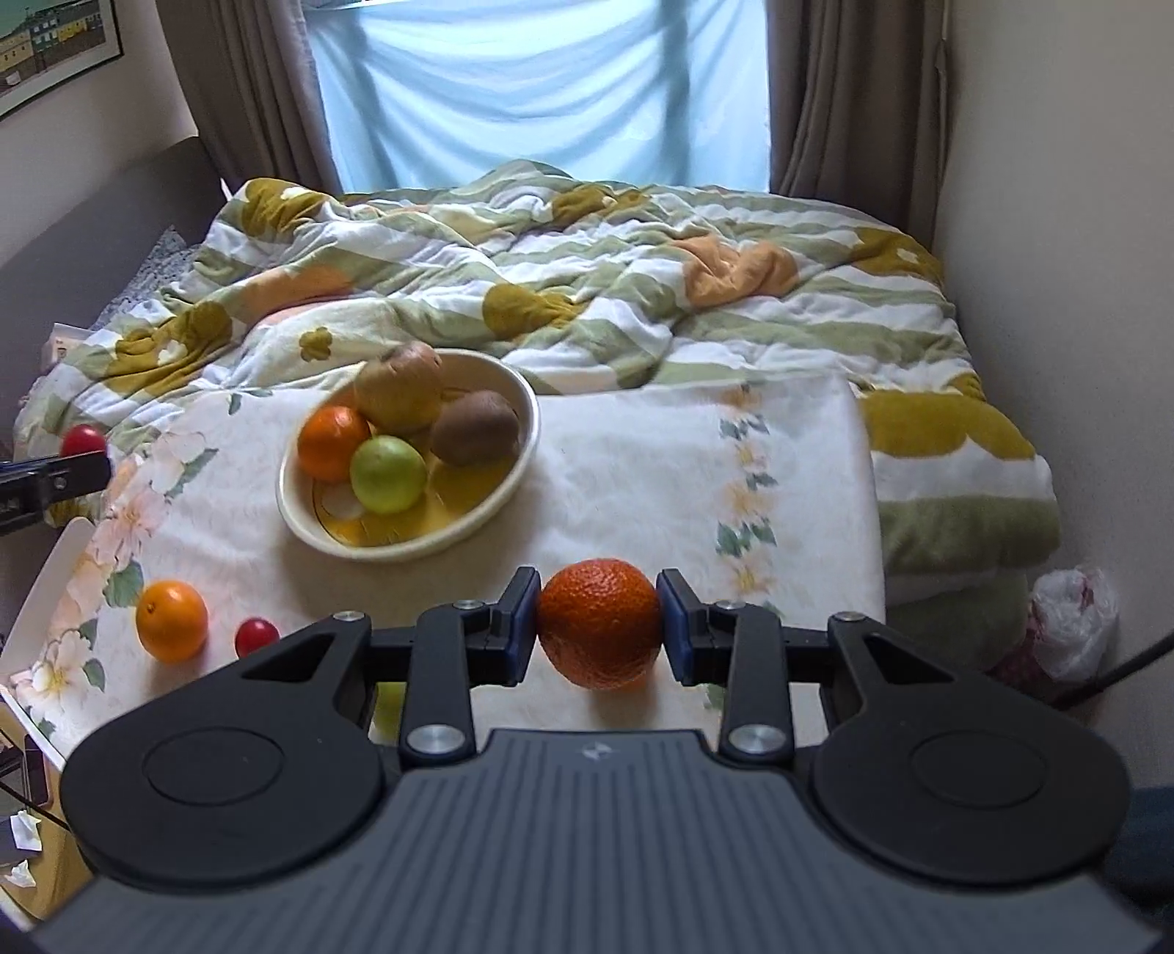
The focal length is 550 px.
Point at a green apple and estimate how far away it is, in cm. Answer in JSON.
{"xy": [389, 475], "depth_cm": 32.8}
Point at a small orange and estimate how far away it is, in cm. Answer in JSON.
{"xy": [169, 614], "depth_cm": 26.2}
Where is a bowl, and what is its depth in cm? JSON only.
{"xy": [462, 369], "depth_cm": 42.9}
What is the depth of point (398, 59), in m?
1.222
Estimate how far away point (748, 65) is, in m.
1.139
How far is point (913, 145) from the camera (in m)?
1.017
